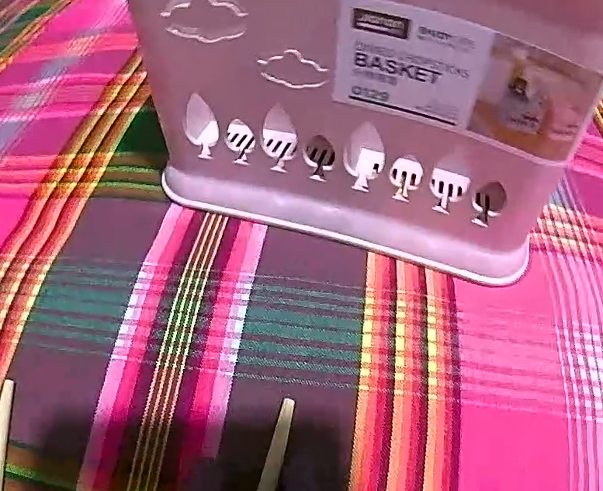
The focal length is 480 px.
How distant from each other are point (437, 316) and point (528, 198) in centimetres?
4.9

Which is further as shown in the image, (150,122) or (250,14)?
(150,122)

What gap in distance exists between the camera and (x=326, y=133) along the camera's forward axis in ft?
0.478

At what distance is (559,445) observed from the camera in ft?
0.402

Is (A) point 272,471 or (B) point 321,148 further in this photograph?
(B) point 321,148

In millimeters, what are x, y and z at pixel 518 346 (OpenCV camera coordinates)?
(73, 30, 145)

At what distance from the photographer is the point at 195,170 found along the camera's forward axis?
0.175 meters

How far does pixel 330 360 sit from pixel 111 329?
0.071 metres

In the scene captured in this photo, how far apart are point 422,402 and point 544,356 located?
0.050 metres

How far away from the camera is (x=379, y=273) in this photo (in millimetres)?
161

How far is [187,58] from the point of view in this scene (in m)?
0.137

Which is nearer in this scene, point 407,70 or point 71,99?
point 407,70

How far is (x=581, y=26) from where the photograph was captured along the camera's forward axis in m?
0.091

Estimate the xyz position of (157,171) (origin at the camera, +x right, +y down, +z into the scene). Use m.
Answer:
(-0.059, -0.033, 0.195)

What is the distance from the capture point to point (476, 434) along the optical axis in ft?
0.410

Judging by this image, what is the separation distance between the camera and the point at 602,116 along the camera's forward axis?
0.255 metres

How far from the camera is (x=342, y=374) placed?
136mm

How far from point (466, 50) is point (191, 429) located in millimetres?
126

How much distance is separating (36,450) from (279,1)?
144mm

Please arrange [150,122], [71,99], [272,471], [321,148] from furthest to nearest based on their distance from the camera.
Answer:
[71,99] > [150,122] > [321,148] > [272,471]

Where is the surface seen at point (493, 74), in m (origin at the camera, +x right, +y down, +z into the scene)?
(0.050, -0.046, 0.111)

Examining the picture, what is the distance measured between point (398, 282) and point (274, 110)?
0.226 feet

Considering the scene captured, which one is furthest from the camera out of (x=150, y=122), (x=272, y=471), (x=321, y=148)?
(x=150, y=122)
